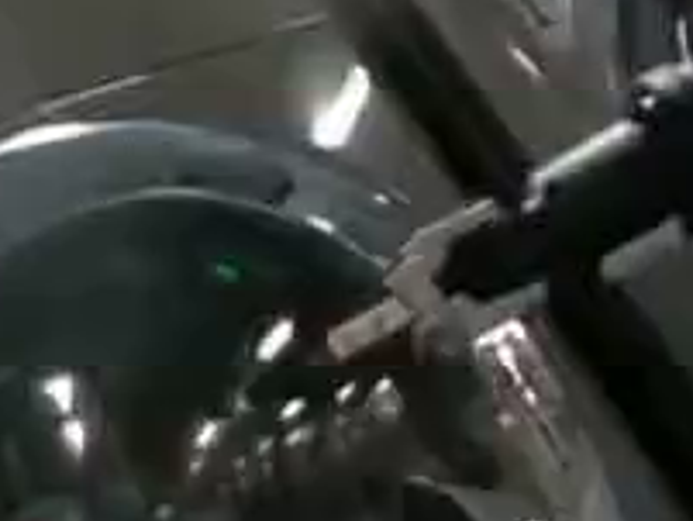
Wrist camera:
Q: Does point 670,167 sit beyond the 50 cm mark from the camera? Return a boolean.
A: False
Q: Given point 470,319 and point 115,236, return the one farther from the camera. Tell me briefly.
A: Between point 470,319 and point 115,236, the object deeper in the scene is point 115,236.
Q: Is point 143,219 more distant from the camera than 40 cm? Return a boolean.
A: True
